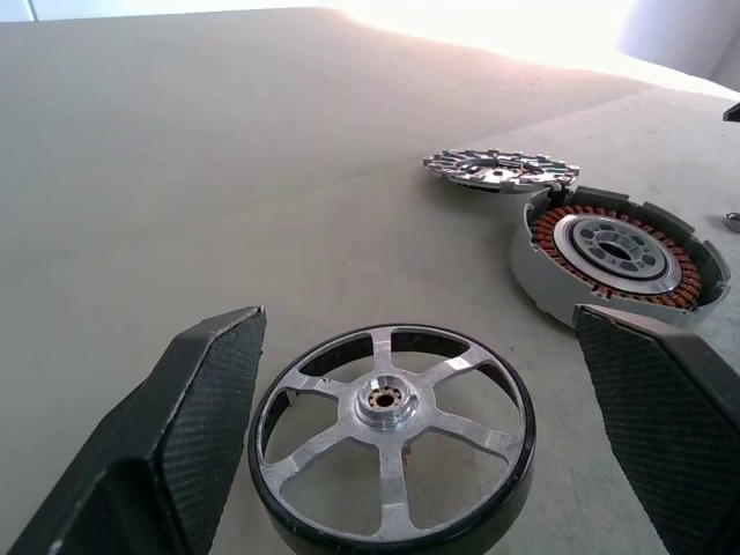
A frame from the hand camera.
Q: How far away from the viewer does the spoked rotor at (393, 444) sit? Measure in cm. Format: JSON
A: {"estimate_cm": 11.4}
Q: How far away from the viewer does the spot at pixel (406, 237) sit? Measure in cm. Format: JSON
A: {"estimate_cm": 23.8}
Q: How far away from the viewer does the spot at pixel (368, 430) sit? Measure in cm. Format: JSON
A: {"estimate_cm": 11.8}
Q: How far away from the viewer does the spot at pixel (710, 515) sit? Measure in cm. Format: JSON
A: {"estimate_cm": 6.2}
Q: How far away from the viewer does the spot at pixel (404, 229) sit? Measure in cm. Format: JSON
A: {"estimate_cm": 24.3}
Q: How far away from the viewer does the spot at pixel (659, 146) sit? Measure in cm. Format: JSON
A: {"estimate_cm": 35.5}
